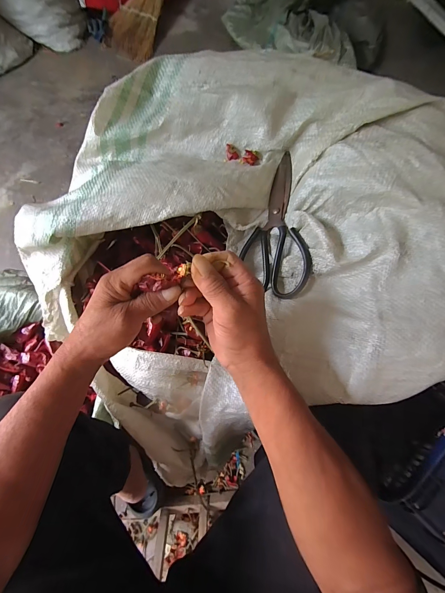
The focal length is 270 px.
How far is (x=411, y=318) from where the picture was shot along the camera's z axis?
0.948ft

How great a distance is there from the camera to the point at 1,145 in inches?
41.57

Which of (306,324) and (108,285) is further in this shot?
(306,324)

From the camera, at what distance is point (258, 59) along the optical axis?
37.4 cm

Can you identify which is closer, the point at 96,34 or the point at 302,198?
the point at 302,198

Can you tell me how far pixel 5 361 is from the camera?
0.658 meters

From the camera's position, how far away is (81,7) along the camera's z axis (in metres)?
1.189

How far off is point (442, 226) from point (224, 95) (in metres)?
0.310

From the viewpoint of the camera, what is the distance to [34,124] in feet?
3.718

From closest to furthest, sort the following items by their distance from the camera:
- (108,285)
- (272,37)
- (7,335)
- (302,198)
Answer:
1. (108,285)
2. (302,198)
3. (7,335)
4. (272,37)

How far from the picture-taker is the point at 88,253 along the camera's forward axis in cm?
44.1

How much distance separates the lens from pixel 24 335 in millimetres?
667

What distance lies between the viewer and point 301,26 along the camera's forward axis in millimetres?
1087

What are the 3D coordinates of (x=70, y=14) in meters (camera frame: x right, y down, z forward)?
(-0.654, -1.216, 1.175)

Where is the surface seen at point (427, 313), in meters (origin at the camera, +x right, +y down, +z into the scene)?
(0.215, 0.018, 0.286)

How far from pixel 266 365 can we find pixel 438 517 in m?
0.289

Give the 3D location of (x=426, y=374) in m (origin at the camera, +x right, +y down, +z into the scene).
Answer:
(0.215, 0.082, 0.288)

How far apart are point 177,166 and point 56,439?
1.141 feet

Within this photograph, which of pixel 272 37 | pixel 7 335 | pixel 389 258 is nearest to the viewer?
pixel 389 258

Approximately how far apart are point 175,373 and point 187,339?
0.053m

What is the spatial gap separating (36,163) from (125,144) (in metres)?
0.945

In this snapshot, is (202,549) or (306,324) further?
(202,549)

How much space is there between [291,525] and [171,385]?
20.0cm
